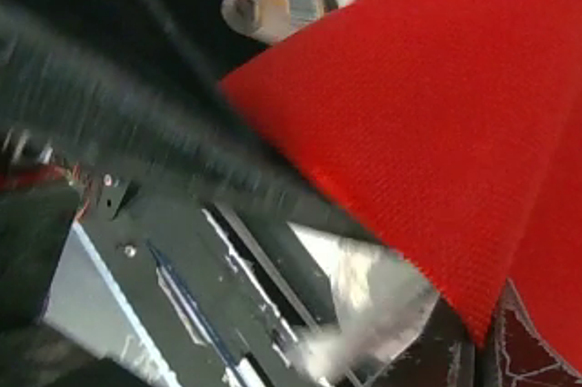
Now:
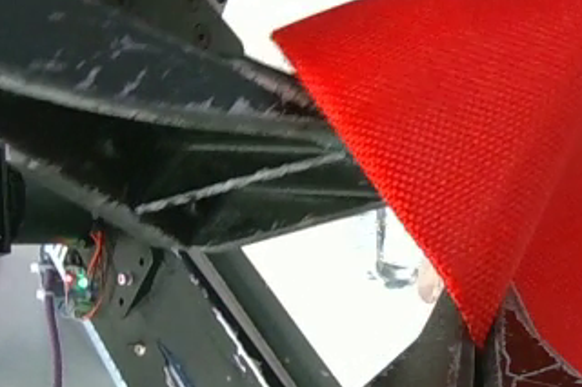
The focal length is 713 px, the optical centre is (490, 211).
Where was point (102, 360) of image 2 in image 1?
[94, 262]
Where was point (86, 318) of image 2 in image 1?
[75, 221]
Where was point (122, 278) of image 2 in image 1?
[109, 179]
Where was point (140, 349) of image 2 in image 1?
[131, 251]
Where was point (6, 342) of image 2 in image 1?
out of view
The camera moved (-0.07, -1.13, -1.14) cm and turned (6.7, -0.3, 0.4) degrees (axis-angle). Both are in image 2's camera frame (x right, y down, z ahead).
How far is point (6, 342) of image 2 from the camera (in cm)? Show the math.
In image 1: out of view, so can't triangulate
Depth by eye ≈ 64.4 cm
